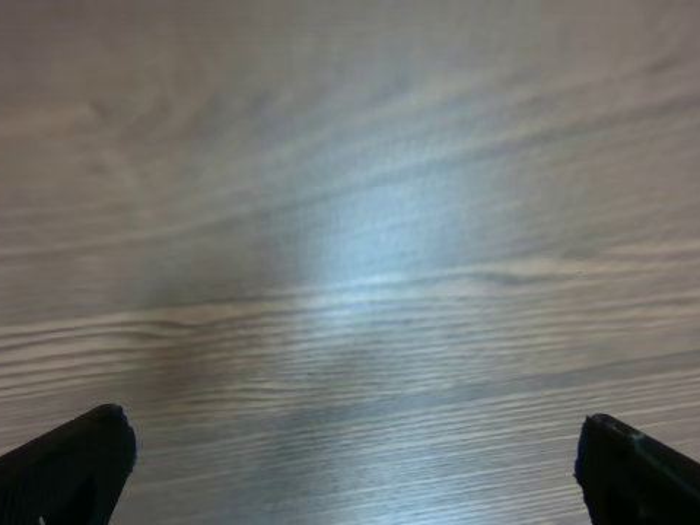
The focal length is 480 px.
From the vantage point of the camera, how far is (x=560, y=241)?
0.298 meters

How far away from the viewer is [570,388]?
294 mm

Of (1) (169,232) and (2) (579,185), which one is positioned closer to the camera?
(1) (169,232)

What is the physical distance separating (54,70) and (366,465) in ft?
0.962

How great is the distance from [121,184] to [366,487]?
0.228m

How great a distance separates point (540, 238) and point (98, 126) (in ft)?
0.899

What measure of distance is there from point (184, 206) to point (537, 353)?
23.2 centimetres

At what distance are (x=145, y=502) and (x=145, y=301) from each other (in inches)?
4.47

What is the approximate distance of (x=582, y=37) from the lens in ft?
1.005

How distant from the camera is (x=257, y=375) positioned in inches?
10.87

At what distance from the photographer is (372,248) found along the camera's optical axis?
28.6 centimetres

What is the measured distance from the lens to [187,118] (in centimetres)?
27.9

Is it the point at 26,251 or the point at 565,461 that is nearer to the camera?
the point at 26,251

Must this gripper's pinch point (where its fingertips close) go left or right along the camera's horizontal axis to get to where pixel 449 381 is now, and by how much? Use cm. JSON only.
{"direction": "right", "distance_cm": 6.0}

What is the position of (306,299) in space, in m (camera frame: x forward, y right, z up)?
(0.281, -0.025, -0.022)

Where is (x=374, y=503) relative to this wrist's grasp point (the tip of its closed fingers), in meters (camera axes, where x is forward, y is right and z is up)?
(0.184, 0.014, -0.109)

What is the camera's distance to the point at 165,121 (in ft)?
0.913

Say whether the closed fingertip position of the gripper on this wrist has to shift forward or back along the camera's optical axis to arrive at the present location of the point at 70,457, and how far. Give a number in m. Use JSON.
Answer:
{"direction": "back", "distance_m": 0.019}

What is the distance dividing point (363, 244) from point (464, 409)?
0.385 feet

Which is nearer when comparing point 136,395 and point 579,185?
point 136,395

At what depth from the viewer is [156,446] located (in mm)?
269

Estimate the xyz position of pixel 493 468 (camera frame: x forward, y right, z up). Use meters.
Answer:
(0.287, 0.088, -0.126)

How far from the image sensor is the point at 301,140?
285mm

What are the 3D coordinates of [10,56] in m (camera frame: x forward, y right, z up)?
(0.272, -0.194, 0.118)

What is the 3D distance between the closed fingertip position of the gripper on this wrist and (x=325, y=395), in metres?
0.190
